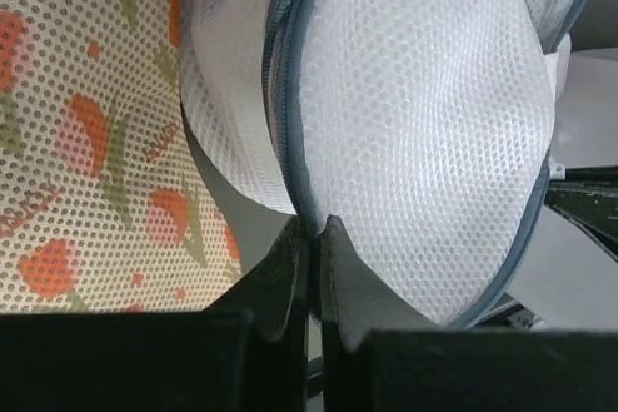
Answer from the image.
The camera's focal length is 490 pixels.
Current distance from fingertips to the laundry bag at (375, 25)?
2.6 in
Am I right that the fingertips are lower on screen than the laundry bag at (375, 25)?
yes
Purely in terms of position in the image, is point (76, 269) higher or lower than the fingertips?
lower
